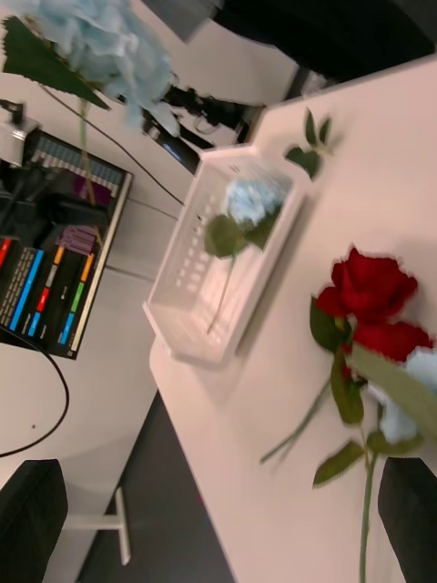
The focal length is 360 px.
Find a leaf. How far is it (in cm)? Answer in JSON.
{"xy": [350, 452], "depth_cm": 33.5}
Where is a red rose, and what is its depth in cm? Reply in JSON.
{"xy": [366, 288], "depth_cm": 35.0}
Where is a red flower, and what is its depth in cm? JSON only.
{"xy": [400, 341], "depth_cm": 31.7}
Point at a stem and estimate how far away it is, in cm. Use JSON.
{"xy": [298, 430], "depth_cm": 45.9}
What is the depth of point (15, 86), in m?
1.792
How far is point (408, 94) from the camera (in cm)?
45.6
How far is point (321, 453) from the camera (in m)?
0.419
